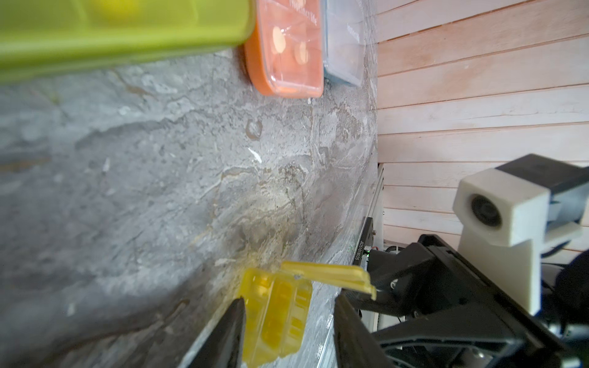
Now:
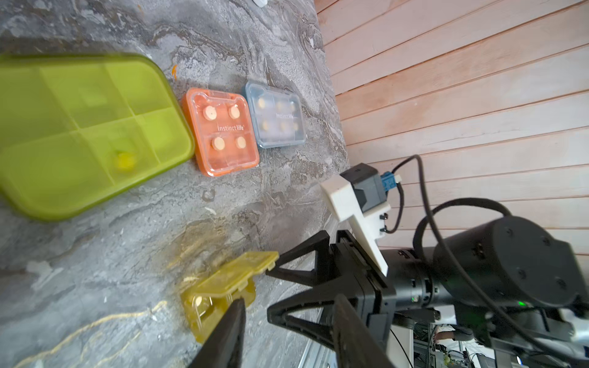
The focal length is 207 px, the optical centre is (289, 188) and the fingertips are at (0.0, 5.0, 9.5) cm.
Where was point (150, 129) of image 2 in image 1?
out of view
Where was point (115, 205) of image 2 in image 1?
[90, 101]
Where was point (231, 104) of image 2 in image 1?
out of view
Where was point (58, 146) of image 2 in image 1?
out of view
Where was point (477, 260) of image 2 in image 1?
out of view
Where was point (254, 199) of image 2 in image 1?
[303, 151]
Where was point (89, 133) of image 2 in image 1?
out of view
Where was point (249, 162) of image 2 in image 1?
[314, 87]
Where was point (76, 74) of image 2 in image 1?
out of view
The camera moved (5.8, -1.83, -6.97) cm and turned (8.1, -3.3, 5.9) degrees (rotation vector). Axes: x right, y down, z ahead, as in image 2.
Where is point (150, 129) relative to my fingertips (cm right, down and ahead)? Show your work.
Match in image 1: out of view, so can't triangulate
Estimated depth ≈ 13.1 cm
Right of the camera ≈ -8.8 cm
Down from the camera ≈ -3.5 cm
From the fingertips = (right, down, depth) − fingertips = (-8.8, -3.5, 13.1) − (0.0, 5.0, 9.5) = (-8.8, -8.5, 3.6) cm
Would the fingertips close on that exact spot? no
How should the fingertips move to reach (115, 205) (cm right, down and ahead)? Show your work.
Match in image 1: (90, 101)
Lens distortion: small
Corrected for the turn = (90, 101) rotated by (-8.1, 3.3, -5.9) degrees = (113, 155)
Disparity in y = 155 − 205 = -50 px
Pixels from centre = 155 − 188 = -33 px
Depth = (focal length × move down − pixels from centre × move ahead) / disparity = (207 × (-1.83) − (-33) × (-6.97)) / (-50) = (-378.81 − 230.01) / (-50) = -608.82 / (-50) = 12.2 cm
Right of the camera = (x − centre x) × depth / focal length = (115 − 289) × 12.2 / 207 = -10.3 cm
Down from the camera = (y − centre y) × depth / focal length = (205 − 188) × 12.2 / 207 = 1.0 cm
From the fingertips = (right, down, depth) − fingertips = (-10.3, 1.0, 12.2) − (0.0, 5.0, 9.5) = (-10.3, -4.0, 2.7) cm
Would the fingertips close on that exact spot? no
